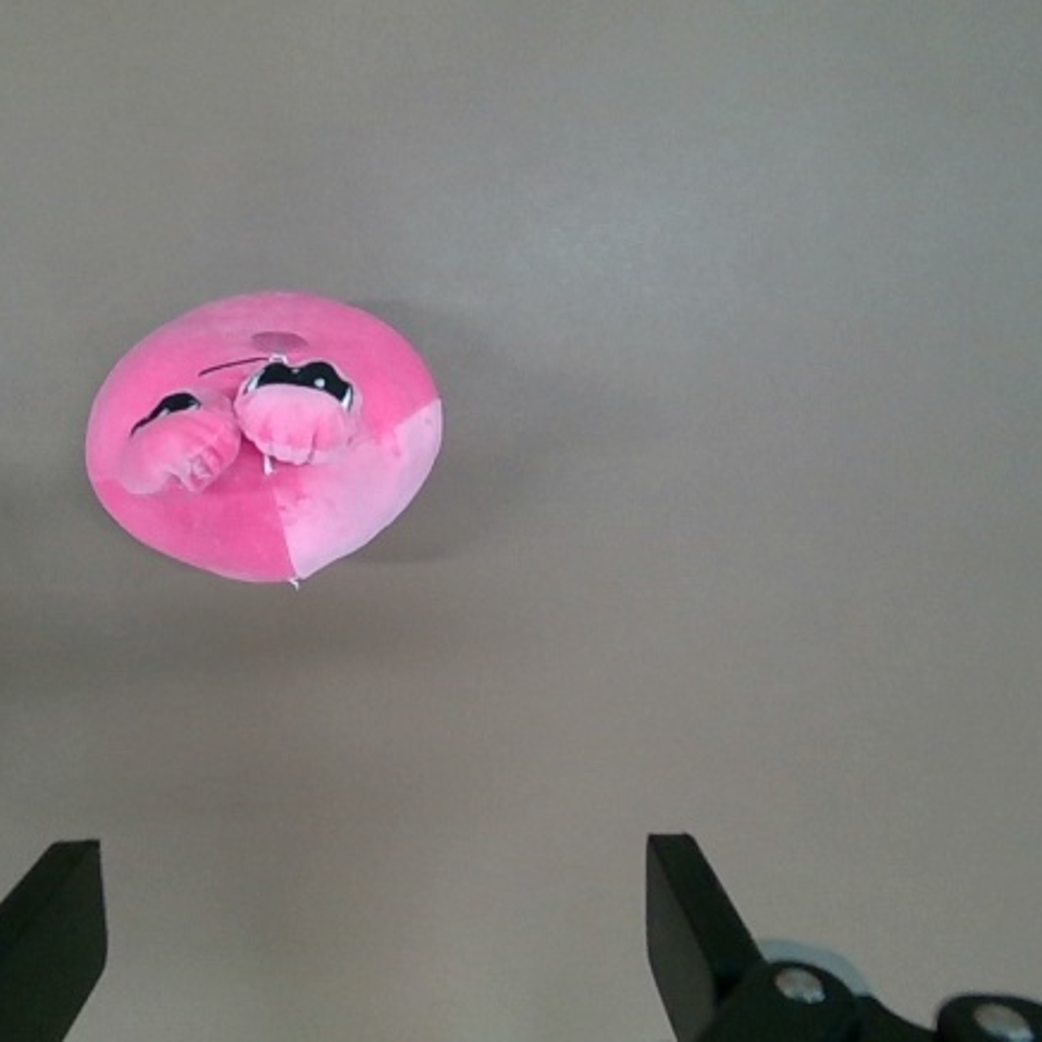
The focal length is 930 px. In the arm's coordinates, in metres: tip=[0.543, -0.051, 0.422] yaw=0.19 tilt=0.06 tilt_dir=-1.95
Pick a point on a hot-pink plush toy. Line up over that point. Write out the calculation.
Hot-pink plush toy: at (265, 432)
Spot straight below the gripper: (436, 495)
Gap right in the image ~ -0.067 m
Gap up in the image ~ 0.056 m
Image right, in the arm's axes = (cos(yaw), sin(yaw)) = (cos(0.19), sin(0.19)) = (0.982, 0.189)
Image up, in the arm's axes = (-sin(yaw), cos(yaw)) = (-0.189, 0.982)
Move = gap right * image right + gap up * image up = -0.067 * (0.982, 0.189) + 0.056 * (-0.189, 0.982) = (-0.076, 0.042) m
New position = tip + move = (0.543, -0.051) + (-0.076, 0.042) = (0.467, -0.009) m
Length of the move = sqrt((-0.076)**2 + 0.042**2) = 0.087 m
Already lined up (within 0.02 m)? 0.087 >= 0.02, so no
